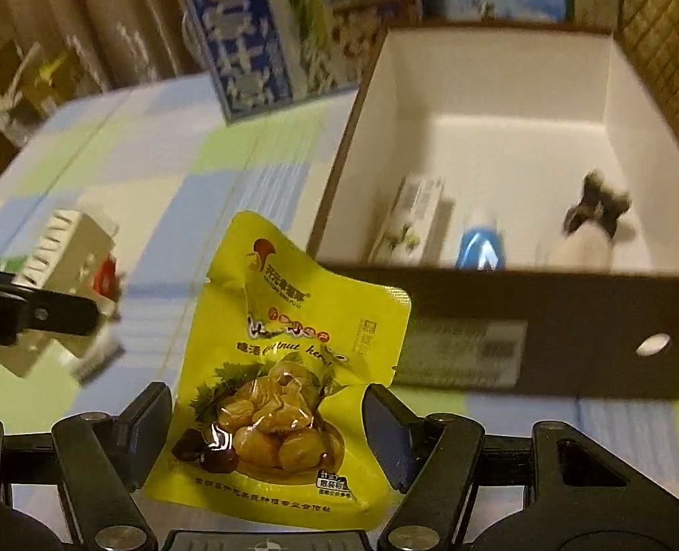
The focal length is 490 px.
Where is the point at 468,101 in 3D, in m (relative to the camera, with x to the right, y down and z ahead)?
(0.146, -0.189, 0.517)

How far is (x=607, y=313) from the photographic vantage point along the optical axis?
234mm

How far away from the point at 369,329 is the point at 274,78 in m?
0.50

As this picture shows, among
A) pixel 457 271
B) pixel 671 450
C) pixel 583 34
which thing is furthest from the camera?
pixel 583 34

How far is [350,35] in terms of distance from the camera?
56.4 cm

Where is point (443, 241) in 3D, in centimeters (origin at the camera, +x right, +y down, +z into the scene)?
(8.7, -2.8, 41.2)

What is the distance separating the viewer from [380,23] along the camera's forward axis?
560 millimetres

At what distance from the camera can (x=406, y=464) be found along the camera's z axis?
9.9 cm

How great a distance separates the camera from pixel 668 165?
12.35 inches

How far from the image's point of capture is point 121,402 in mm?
348

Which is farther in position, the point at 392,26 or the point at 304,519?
the point at 392,26

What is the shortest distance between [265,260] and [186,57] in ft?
5.56

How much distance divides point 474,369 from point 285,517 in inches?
7.56

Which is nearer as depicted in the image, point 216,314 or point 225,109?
point 216,314

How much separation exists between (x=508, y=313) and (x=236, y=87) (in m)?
0.46

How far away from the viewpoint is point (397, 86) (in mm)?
522

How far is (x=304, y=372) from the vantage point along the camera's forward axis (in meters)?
0.14

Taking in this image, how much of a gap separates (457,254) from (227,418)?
30.5cm

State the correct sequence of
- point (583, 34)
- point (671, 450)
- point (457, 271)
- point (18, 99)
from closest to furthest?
point (457, 271)
point (671, 450)
point (583, 34)
point (18, 99)

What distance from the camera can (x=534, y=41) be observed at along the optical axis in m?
0.45

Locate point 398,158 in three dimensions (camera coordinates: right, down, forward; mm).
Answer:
(62, -118, 499)

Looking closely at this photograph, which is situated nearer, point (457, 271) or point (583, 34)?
point (457, 271)

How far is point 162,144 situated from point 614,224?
52.8 centimetres
